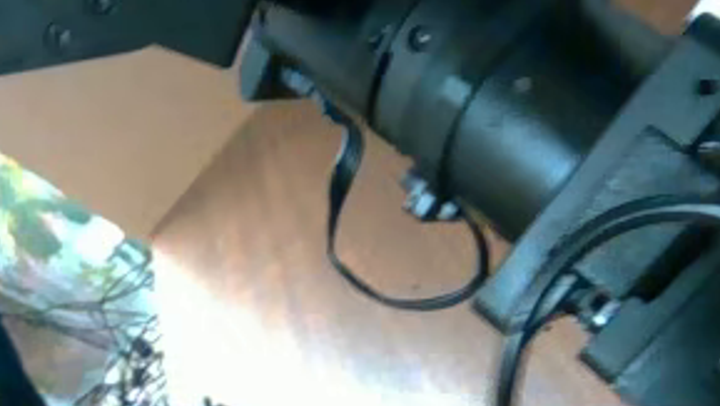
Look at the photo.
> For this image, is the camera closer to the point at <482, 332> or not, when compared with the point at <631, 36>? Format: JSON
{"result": false}
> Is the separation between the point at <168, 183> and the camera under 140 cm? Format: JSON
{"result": true}
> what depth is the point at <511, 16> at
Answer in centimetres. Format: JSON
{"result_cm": 17.8}
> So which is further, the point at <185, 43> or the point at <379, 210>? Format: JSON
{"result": "point at <379, 210>"}
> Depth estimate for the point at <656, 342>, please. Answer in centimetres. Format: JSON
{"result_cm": 15.9}
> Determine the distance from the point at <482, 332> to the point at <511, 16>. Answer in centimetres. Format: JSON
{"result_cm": 29.5}
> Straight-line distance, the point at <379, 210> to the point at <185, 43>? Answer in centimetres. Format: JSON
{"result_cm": 41.9}
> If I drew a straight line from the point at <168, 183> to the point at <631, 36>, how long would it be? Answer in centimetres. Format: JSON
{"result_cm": 75.1}
